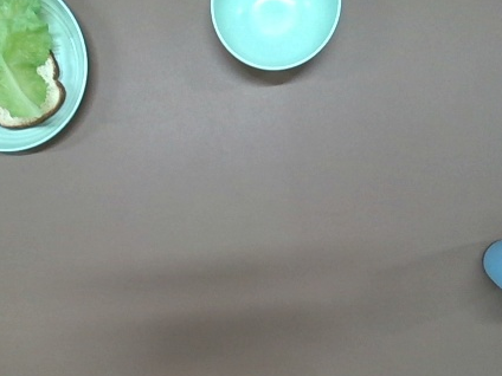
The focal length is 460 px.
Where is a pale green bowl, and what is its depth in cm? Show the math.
Pixel: (276, 1)
Endpoints: (210, 5), (341, 5)
Apparent span = 341 - 210 = 131 px
Physical span ~ 13.7 cm
Depth = focal length * physical span / apparent span = 460 * 13.7 / 131 = 48.1 cm
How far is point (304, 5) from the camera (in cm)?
50.5
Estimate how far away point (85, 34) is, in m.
0.530
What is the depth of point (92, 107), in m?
0.541
